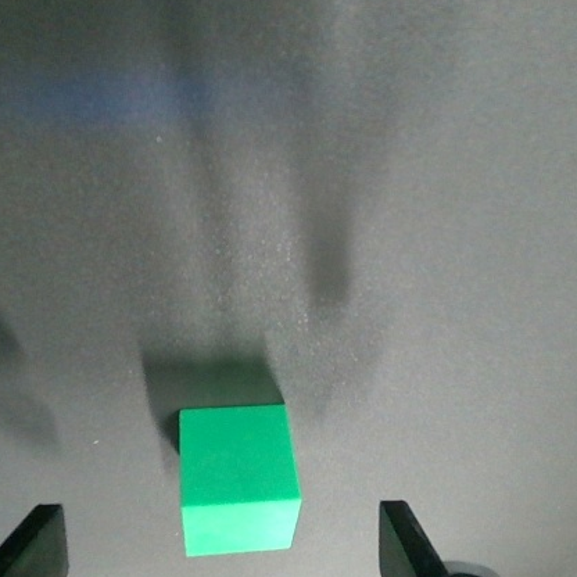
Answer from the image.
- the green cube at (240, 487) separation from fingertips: 2.0 cm.
